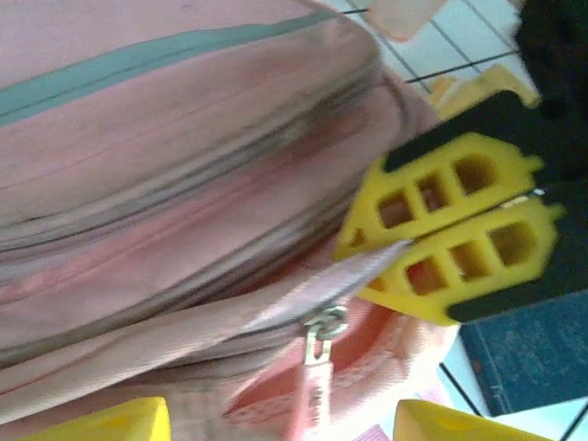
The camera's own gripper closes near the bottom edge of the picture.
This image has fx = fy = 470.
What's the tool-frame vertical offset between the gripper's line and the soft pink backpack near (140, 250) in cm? Up 0.5 cm
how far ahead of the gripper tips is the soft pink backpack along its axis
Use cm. 6.9 cm
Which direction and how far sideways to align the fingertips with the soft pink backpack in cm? Left 4.6 cm
